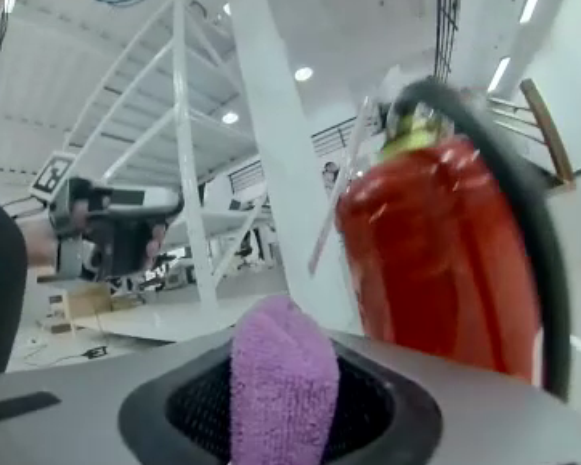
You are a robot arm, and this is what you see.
- d(point x=89, y=252, point x=140, y=316) (meters): 1.53
- farther target (point x=79, y=137, point x=395, y=69): point x=395, y=69
- measured depth of point x=140, y=316 (meters): 1.43
- point x=300, y=47 observed depth (meters): 5.74
